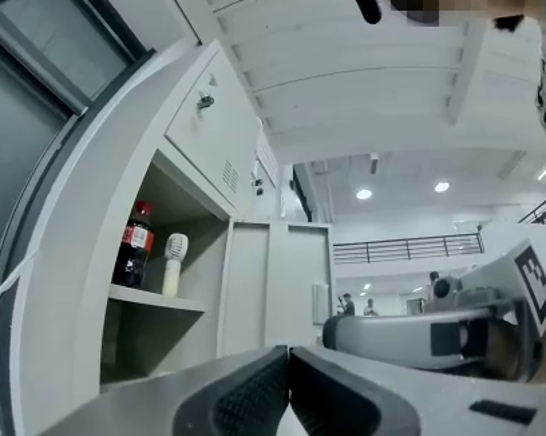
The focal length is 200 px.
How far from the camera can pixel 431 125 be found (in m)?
1.673

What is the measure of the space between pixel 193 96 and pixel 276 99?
1.752 meters

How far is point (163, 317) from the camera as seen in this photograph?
46.0cm

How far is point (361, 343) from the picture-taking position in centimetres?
7.9

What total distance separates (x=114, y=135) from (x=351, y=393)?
1.579ft

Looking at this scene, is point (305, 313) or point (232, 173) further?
point (232, 173)

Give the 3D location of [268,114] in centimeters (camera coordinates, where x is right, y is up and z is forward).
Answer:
(-5.9, 109.1, 206.2)

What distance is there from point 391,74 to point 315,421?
2211mm

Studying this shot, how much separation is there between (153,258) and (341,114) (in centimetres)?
210.5

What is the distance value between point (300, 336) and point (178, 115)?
0.508 metres

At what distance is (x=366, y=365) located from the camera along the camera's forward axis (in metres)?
0.068

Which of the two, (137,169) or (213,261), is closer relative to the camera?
(137,169)

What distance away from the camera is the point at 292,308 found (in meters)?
0.413

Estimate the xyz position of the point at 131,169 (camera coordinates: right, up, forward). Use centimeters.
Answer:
(-19.9, 7.4, 26.0)

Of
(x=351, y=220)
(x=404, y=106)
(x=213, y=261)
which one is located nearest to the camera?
(x=213, y=261)

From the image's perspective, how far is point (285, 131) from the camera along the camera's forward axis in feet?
7.381

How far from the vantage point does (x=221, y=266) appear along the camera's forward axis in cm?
47.1

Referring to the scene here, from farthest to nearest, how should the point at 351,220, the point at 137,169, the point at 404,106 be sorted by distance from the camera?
the point at 351,220 > the point at 404,106 > the point at 137,169

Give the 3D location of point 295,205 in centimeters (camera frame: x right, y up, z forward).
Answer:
(13.5, 8.0, 124.8)

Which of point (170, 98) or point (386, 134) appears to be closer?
point (170, 98)

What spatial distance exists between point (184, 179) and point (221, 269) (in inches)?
8.69

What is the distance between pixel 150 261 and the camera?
576 mm

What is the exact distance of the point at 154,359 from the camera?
16.16 inches
